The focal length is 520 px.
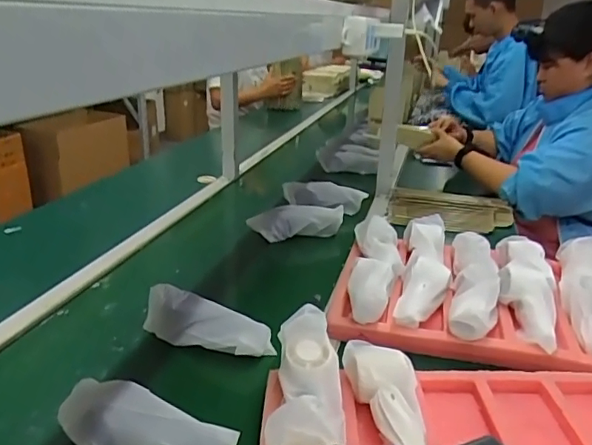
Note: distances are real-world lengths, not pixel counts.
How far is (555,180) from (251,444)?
94.6 centimetres

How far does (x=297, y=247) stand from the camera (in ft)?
3.53

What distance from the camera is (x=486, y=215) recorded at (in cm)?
111.8

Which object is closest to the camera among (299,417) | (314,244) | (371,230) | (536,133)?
(299,417)

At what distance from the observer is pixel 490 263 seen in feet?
2.71

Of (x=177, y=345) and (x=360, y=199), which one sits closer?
(x=177, y=345)

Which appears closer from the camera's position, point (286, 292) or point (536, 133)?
point (286, 292)

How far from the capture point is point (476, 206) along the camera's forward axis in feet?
3.79

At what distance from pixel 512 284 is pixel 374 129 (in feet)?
3.08

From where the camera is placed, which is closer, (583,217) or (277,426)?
(277,426)

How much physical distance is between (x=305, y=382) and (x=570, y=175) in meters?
0.95

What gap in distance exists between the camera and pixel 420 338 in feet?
2.33

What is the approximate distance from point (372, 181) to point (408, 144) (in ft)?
0.47

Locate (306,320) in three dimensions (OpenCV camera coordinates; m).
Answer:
(0.013, 0.116, 0.616)

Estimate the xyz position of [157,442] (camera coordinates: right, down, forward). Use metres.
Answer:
(-0.137, 0.217, 0.514)

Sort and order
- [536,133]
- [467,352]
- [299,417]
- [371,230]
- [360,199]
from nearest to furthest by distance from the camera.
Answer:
[299,417]
[467,352]
[371,230]
[360,199]
[536,133]

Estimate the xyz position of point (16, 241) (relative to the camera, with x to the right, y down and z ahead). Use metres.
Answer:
(-0.550, 0.036, 1.027)

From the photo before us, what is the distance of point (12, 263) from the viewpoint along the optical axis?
3.364 ft

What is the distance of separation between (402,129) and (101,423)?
1097mm

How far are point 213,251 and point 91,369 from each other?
0.63m

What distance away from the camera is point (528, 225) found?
129.4 cm

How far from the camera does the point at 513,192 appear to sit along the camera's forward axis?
4.089 feet

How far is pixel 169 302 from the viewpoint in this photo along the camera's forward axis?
0.71m
